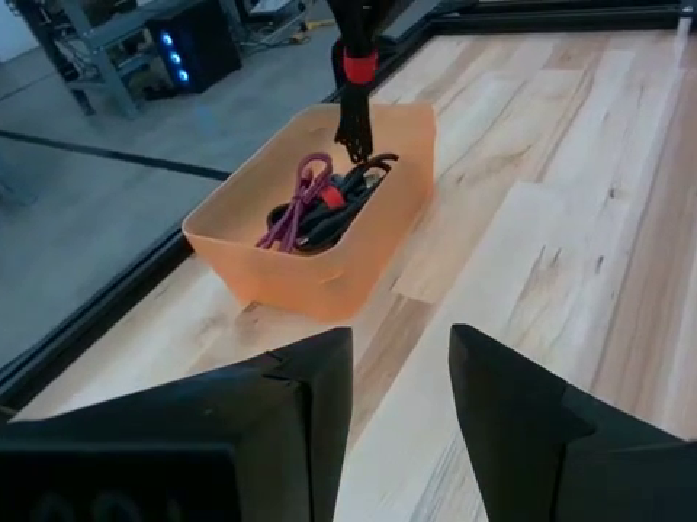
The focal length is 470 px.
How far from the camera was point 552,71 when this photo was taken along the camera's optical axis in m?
0.52

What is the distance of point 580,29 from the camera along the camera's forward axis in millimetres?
586

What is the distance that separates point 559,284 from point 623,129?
0.20m

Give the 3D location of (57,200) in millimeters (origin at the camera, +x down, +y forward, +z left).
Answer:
(-339, 2661, 1639)

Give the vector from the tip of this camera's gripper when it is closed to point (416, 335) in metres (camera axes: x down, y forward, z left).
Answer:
(0.027, 0.188, -0.031)

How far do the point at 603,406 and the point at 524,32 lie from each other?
672mm

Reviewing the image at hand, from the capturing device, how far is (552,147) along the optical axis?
1.353 feet

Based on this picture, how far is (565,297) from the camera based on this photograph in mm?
290

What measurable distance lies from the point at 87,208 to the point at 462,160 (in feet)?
8.43

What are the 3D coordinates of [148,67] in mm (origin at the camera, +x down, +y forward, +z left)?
(-1477, 3604, 1521)

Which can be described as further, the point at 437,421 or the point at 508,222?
the point at 508,222

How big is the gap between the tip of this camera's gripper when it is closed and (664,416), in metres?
0.19

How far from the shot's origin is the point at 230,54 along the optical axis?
140.97 inches

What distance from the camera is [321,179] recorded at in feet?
1.29

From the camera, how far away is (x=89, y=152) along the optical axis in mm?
3098

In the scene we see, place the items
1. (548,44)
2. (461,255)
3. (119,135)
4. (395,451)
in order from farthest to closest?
(119,135) → (548,44) → (461,255) → (395,451)

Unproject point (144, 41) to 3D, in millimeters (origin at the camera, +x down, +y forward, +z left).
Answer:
(-1612, 3463, 1494)

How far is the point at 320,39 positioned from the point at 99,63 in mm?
1599

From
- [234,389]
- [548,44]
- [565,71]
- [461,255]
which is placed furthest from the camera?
[548,44]

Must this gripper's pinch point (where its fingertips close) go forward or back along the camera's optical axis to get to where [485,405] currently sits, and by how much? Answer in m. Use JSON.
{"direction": "back", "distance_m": 0.028}

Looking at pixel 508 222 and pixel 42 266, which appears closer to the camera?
pixel 508 222

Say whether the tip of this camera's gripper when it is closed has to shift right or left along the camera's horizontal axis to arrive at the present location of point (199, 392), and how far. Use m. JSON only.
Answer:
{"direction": "left", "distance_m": 0.031}

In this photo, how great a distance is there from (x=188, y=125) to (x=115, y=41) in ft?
2.57

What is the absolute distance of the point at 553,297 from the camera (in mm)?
293

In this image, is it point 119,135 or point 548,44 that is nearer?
point 548,44

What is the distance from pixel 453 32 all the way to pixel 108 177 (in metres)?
2.58

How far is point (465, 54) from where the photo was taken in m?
0.61
